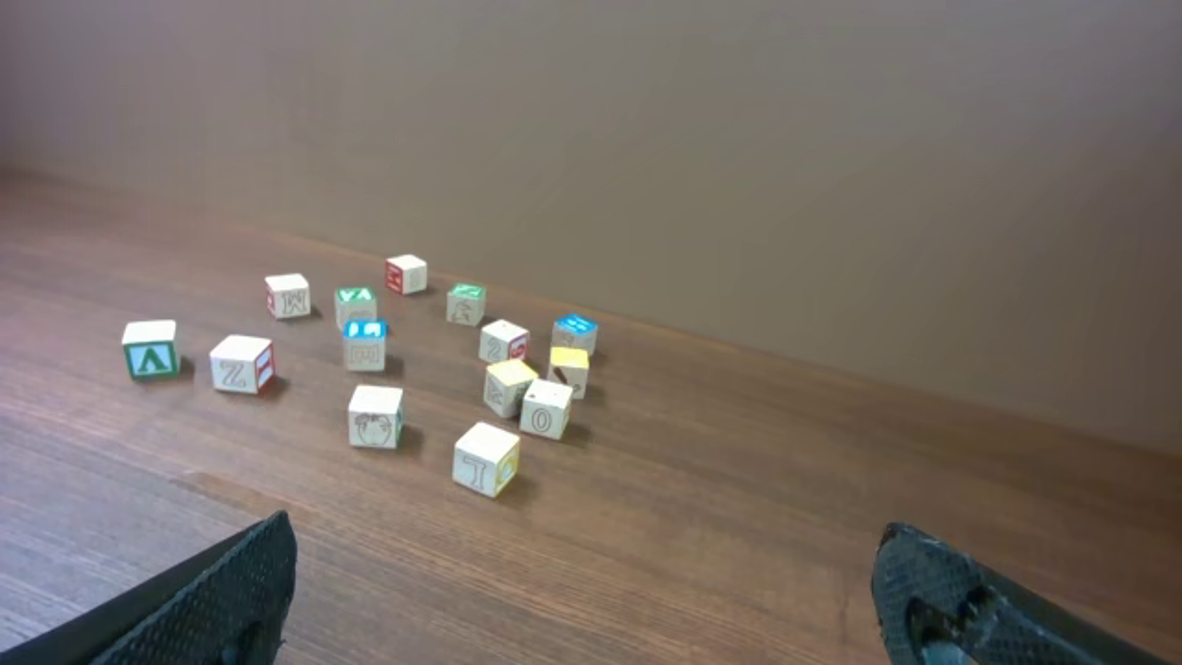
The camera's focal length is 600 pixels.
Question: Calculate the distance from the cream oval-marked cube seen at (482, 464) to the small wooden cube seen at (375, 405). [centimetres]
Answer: 8 cm

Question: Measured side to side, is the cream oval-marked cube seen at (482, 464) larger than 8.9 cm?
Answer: no

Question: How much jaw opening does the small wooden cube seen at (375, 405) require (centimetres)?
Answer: 3 cm

